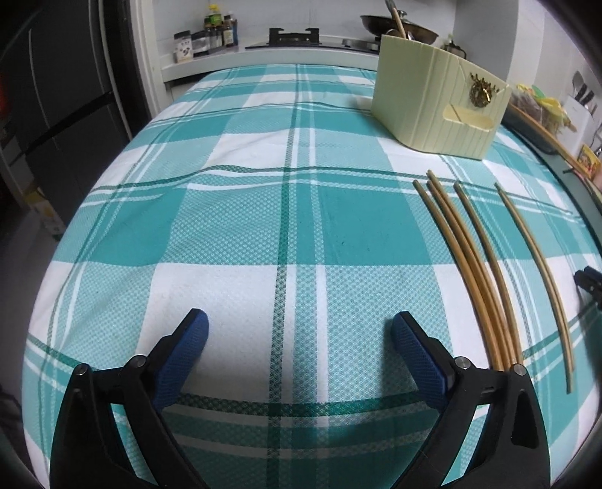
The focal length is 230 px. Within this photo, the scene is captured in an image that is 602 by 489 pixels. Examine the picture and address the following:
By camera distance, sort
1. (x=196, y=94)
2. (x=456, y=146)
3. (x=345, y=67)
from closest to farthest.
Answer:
(x=456, y=146), (x=196, y=94), (x=345, y=67)

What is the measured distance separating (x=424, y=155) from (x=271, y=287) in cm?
22.1

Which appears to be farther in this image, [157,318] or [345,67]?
[345,67]

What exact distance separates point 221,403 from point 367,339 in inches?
3.09

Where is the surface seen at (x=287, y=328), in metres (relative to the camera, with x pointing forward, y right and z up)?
(0.111, -0.006, -0.040)

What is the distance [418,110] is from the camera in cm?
18.9

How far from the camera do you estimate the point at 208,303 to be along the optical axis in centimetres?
11.7

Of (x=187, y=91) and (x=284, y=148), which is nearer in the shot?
(x=284, y=148)

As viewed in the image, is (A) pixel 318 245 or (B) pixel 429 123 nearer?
(A) pixel 318 245

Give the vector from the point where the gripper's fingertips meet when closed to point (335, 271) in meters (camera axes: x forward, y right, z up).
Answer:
(0.001, 0.021, 0.022)

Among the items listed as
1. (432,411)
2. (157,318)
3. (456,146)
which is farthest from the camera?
(456,146)

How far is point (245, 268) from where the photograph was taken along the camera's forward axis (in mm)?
131

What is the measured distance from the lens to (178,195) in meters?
0.167

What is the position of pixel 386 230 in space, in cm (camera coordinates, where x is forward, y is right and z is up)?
(15.1, 6.0, 1.3)

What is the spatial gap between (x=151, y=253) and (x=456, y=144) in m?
0.329

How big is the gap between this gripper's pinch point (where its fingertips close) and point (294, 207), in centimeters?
7.1

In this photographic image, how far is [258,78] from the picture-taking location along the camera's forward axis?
41.3 centimetres

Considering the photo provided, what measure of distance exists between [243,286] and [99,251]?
13.0 centimetres

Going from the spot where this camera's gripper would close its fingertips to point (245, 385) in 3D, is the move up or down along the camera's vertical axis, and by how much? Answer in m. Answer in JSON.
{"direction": "down", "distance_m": 0.029}

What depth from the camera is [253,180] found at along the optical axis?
0.585ft

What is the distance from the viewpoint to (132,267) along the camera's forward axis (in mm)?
127

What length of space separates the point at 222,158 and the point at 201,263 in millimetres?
118

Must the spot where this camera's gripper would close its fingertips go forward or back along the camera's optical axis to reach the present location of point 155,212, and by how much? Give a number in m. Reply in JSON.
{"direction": "forward", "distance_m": 0.026}

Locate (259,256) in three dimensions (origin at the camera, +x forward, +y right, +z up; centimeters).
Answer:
(13.7, -2.3, -0.5)

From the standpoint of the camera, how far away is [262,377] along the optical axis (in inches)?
3.79

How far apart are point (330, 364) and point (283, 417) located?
0.112 feet

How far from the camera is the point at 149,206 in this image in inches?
6.37
